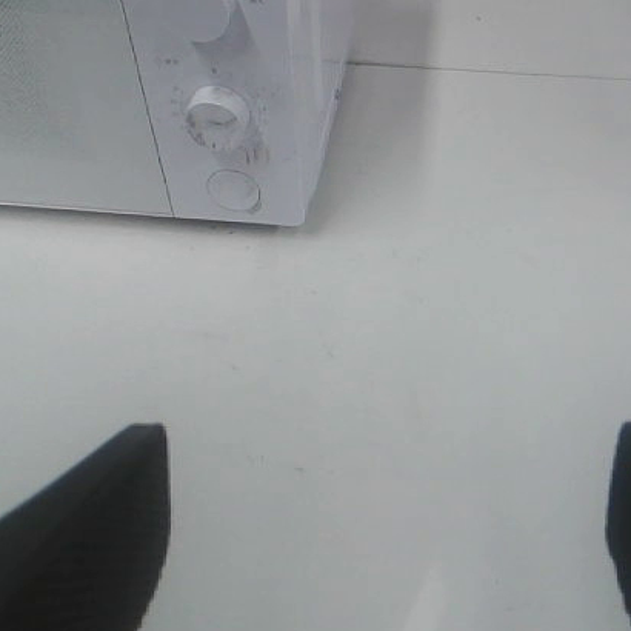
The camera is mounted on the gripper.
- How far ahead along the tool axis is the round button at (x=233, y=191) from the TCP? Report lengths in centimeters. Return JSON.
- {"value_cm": 40.8}
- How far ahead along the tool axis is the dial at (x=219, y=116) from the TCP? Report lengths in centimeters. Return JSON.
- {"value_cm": 36.1}
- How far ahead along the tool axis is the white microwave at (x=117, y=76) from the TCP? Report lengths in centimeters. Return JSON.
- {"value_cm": 37.8}
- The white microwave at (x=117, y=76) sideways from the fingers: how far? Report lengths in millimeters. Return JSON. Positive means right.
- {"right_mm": -157}
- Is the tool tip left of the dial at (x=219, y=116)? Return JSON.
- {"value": false}
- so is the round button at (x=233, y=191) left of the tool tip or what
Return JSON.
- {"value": true}
